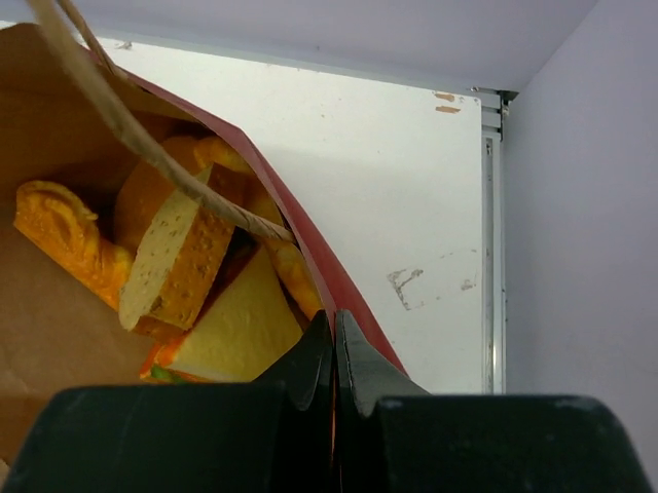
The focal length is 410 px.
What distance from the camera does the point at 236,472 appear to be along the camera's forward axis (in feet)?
0.098

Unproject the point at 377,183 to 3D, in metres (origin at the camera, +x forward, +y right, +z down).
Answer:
(0.471, 0.047, -0.081)

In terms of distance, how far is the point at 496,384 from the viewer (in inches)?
17.09

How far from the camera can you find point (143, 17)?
0.478 m

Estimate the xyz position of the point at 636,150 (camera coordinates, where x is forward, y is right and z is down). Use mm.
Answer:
(329, 247, -85)

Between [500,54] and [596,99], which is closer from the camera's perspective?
[596,99]

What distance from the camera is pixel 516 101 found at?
52.9cm

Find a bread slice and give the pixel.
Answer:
[180,263]

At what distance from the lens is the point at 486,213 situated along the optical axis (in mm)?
487

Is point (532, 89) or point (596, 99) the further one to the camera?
point (532, 89)

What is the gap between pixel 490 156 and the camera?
51.6 centimetres

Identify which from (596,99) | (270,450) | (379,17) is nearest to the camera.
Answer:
(270,450)

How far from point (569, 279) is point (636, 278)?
0.077 meters

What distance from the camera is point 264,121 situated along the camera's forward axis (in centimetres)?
47.6

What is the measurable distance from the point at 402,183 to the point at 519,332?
214 millimetres

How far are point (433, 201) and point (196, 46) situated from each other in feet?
1.135

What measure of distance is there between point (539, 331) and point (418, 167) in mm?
225

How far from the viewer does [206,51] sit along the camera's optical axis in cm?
49.3
